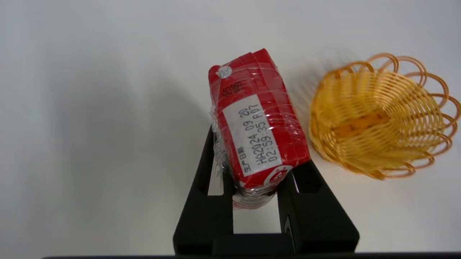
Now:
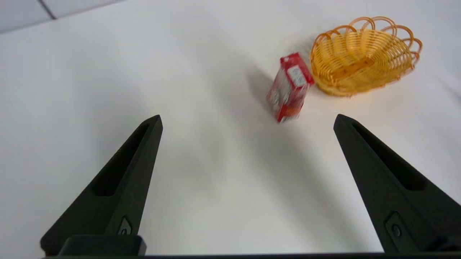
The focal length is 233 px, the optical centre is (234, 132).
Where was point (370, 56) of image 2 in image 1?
[384, 107]
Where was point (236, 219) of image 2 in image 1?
out of view
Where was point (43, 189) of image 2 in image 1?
out of view
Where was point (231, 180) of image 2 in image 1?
out of view
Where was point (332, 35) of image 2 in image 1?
[342, 73]
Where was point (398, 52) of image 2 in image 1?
[423, 110]
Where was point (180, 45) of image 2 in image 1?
[113, 48]
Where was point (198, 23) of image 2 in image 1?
[149, 16]
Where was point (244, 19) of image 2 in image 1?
[220, 22]
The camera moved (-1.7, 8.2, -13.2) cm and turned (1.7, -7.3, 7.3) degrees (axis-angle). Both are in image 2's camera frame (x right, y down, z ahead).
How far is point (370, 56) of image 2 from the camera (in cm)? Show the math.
In image 1: (384, 107)
Lens distortion: small
With the camera's turn undone = (384, 107) rotated by (-1.7, 7.3, -7.3) degrees = (425, 89)
Parallax in x = 425 − 370 = 55 px
Pixels from centre = 425 − 234 = 191 px
Depth = (focal length × move right − pixels from centre × move ahead) / parallax = (233 × (-1.7) − 191 × (-13.2)) / 55 = (-396.1 − (-2521.2)) / 55 = 2125.1 / 55 = 38.6 cm
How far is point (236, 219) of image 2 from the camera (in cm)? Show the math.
In image 1: out of view, so can't triangulate
Estimated depth ≈ 27.8 cm
